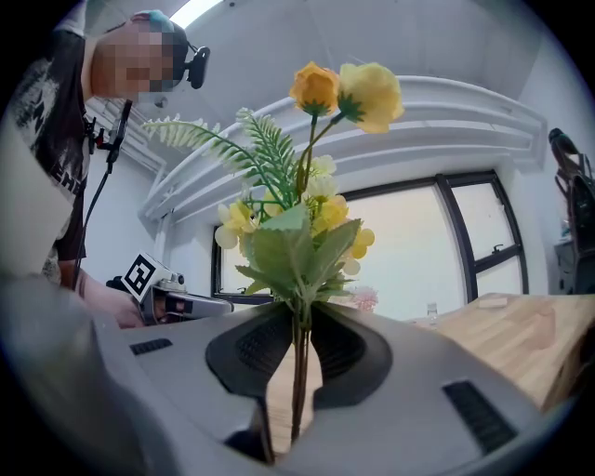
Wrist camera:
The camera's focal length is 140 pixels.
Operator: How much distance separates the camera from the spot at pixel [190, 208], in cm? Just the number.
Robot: 155.5
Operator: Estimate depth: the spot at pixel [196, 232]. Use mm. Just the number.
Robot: 1439
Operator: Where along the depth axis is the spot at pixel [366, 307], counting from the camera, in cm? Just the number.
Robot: 30.5
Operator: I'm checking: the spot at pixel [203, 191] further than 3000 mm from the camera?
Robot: no
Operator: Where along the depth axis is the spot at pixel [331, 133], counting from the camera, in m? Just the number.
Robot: 0.831
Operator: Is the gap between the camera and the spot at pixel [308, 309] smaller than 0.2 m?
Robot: yes
